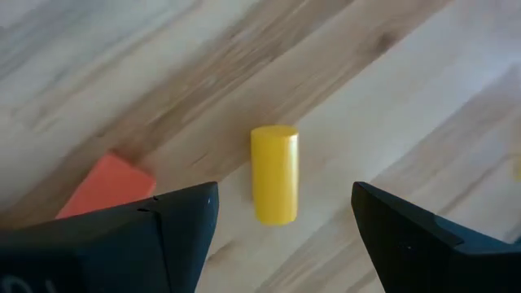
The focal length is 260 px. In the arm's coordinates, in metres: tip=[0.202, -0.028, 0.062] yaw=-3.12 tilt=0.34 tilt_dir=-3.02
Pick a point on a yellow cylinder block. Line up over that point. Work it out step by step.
Yellow cylinder block: at (273, 172)
Where the gripper would land: (240, 144)
Offset right in the image ≈ 0.014 m
Offset up in the image ≈ -0.012 m
Image right, in the arm's axes = (cos(yaw), sin(yaw)) = (cos(-3.12), sin(-3.12)) = (-1.000, -0.022)
Image up, in the arm's axes = (-sin(yaw), cos(yaw)) = (0.022, -1.000)
Move = offset right × image right + offset up × image up = 0.014 × (-1.000, -0.022) + (-0.012) × (0.022, -1.000) = (-0.014, 0.012) m
Target = tip + move = (0.202, -0.028) + (-0.014, 0.012) = (0.188, -0.016) m
Length of the move = √((-0.014)² + 0.012²) = 0.018 m
Already lined up (within 0.02 m)? 0.018 < 0.02, so yes
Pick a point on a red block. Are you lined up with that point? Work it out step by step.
Red block: at (107, 183)
Where the gripper would land: (240, 144)
Offset right in the image ≈ -0.077 m
Offset up in the image ≈ -0.005 m
Image right, in the arm's axes = (cos(yaw), sin(yaw)) = (cos(-3.12), sin(-3.12)) = (-1.000, -0.022)
Image up, in the arm's axes = (-sin(yaw), cos(yaw)) = (0.022, -1.000)
Move = offset right × image right + offset up × image up = -0.077 × (-1.000, -0.022) + (-0.005) × (0.022, -1.000) = (0.077, 0.007) m
Target = tip + move = (0.202, -0.028) + (0.077, 0.007) = (0.279, -0.021) m
Length of the move = √(0.077² + 0.007²) = 0.077 m
Lined up (within 0.02 m)? 0.077 ≥ 0.02, so no
